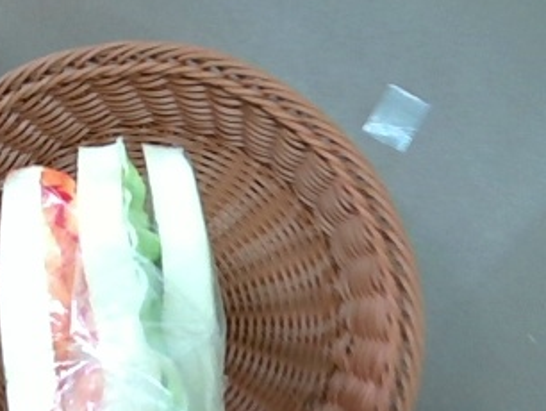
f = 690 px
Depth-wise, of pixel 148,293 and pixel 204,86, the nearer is pixel 148,293.
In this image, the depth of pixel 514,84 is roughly 402 millimeters.
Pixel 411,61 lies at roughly 403 millimeters from the camera.
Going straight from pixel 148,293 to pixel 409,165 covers 277 millimeters.
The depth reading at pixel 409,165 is 403 millimeters.
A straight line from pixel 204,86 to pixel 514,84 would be 170 millimeters long.
